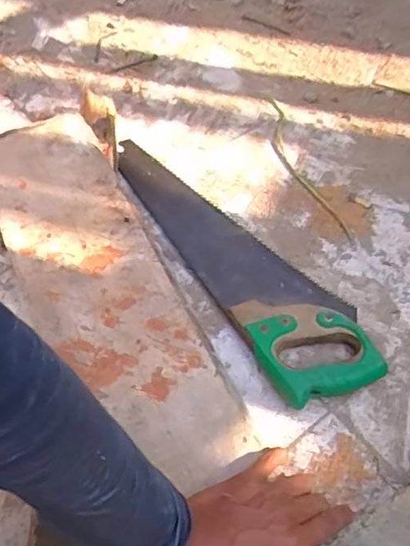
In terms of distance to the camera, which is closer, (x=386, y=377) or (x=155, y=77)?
(x=386, y=377)

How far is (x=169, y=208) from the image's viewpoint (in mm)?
751

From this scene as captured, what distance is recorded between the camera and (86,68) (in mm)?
995

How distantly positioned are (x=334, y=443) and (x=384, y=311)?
0.590 ft

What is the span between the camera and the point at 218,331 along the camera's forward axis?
2.092 ft

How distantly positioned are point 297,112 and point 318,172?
13.9 centimetres

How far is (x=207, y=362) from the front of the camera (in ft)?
1.740

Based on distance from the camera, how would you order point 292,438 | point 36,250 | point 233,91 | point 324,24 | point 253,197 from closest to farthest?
point 292,438, point 36,250, point 253,197, point 233,91, point 324,24

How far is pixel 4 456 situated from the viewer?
27.4cm

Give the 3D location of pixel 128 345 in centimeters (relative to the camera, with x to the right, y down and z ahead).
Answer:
(-7.8, 7.4, 54.7)

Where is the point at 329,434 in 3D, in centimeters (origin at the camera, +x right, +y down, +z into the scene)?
(13.0, 16.8, 55.3)

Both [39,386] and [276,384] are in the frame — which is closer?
[39,386]

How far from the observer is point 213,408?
0.500 m

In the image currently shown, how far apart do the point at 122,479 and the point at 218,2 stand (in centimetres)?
100.0

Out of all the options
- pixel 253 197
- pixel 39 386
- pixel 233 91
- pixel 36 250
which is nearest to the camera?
pixel 39 386

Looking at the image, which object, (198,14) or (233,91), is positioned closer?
(233,91)

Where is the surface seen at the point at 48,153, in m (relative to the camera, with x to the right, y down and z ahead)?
(-0.207, -0.156, 0.735)

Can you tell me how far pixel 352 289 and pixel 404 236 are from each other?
0.384 ft

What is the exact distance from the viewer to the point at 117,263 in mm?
610

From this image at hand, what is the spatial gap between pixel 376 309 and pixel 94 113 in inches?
19.32

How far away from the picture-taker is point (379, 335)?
624 millimetres

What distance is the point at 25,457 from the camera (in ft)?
0.914

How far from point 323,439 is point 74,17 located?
0.948m
